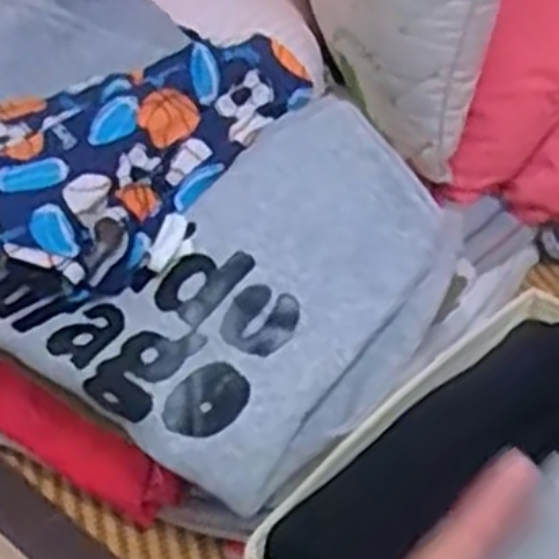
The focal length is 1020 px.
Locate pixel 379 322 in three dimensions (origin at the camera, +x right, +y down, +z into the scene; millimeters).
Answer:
(59, 25, 595)

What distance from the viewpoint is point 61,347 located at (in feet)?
1.989

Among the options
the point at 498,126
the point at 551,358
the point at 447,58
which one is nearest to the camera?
the point at 551,358

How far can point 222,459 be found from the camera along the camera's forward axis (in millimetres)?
577

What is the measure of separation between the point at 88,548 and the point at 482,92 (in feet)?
1.537

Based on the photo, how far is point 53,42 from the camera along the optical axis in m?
0.730

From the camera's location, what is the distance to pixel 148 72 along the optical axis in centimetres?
71.4

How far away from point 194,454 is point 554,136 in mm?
438

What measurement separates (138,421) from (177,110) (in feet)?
0.736

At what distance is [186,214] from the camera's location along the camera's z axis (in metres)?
0.628

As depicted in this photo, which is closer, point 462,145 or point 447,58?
point 447,58

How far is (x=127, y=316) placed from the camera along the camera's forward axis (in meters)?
0.602

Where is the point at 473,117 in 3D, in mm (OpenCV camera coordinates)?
(157, -132, 814)

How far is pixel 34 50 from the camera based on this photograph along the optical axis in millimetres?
722

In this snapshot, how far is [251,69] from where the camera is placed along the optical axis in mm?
682

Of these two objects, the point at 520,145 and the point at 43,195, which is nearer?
the point at 43,195

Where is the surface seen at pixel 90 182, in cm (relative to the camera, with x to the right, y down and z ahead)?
(-11.9, -6.2, 64.1)

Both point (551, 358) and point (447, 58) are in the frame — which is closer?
point (551, 358)

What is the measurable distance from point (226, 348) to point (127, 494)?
0.133 meters

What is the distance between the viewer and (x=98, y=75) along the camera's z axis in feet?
2.338

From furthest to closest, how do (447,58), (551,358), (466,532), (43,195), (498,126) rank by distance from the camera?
1. (498,126)
2. (447,58)
3. (43,195)
4. (551,358)
5. (466,532)

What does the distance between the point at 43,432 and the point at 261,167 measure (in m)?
0.226

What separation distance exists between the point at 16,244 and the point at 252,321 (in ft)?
0.479
